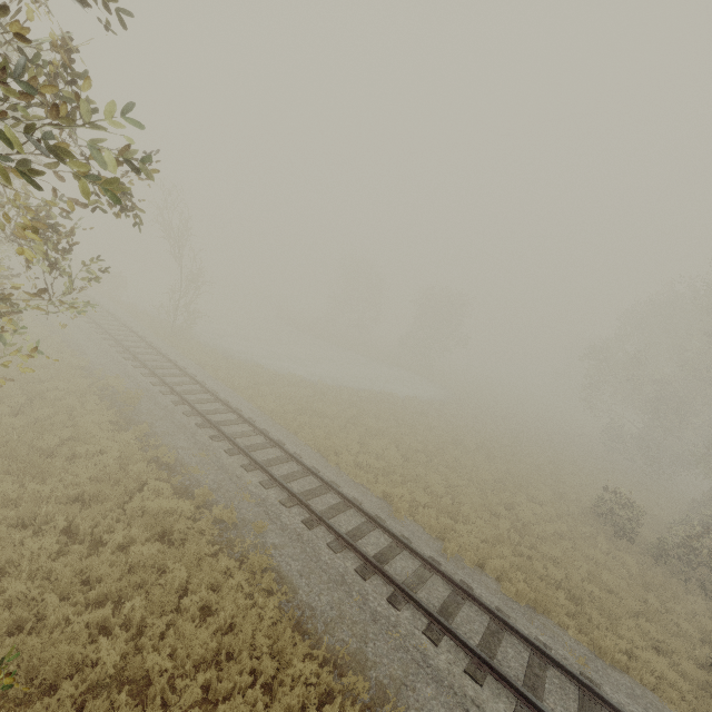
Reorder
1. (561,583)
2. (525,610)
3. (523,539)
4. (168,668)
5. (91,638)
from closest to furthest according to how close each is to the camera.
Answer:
(168,668) → (91,638) → (525,610) → (561,583) → (523,539)

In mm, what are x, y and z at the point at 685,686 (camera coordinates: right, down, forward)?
(8281, 8309, 8938)

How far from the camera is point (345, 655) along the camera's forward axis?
6.89m

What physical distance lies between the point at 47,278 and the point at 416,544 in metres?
31.4

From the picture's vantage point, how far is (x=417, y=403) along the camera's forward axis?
1148 inches

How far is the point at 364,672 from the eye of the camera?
6.84 meters

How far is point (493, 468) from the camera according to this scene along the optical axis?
1994 centimetres

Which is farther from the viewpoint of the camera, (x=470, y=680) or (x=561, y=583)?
(x=561, y=583)

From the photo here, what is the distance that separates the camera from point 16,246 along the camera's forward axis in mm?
14008

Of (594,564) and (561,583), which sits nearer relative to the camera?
(561,583)

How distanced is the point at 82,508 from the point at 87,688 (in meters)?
4.29

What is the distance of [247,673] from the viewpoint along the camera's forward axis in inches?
251

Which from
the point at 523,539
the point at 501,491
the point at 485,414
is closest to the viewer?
the point at 523,539

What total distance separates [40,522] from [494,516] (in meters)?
15.4

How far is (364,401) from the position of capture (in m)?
25.2

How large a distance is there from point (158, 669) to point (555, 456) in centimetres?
2752

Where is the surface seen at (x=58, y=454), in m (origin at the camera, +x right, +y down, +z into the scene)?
(-8.50, 2.81, 10.16)

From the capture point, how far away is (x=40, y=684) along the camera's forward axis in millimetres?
5508

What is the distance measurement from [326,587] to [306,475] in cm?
432

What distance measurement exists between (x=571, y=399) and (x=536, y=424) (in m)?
31.6

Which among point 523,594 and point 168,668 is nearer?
point 168,668

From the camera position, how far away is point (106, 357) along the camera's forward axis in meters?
16.9
